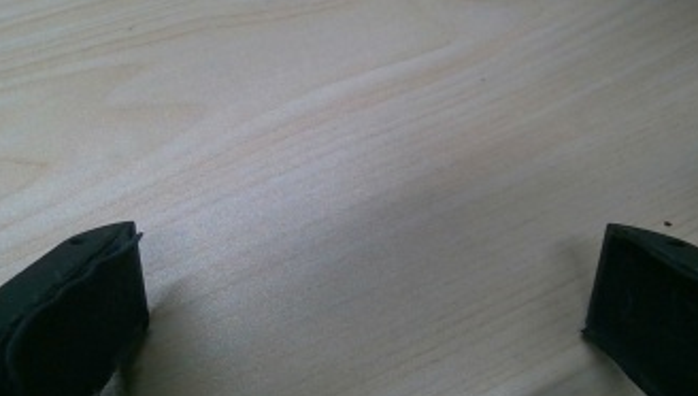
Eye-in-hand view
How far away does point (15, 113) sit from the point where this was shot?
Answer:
Roughly 0.119 m
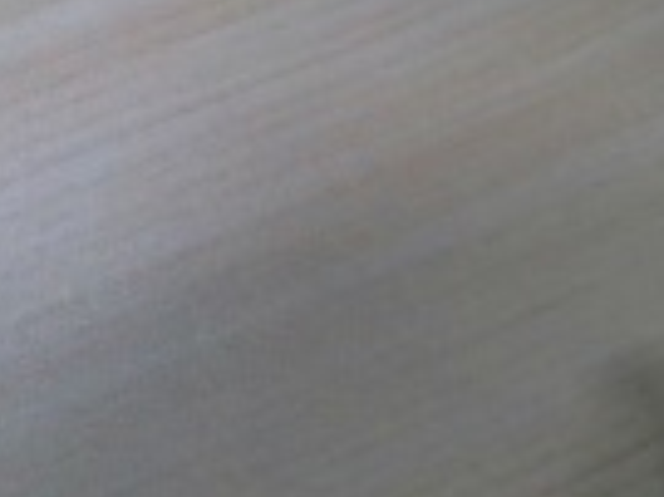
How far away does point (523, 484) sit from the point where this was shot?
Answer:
Roughly 0.108 m
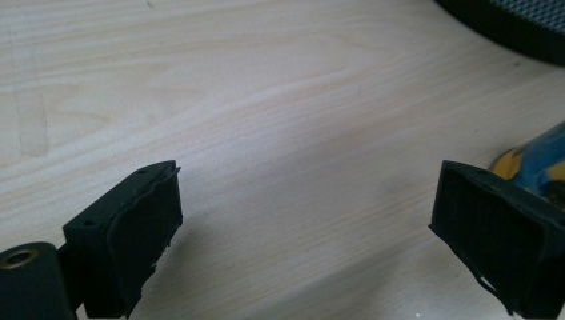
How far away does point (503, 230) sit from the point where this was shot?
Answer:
Roughly 0.069 m
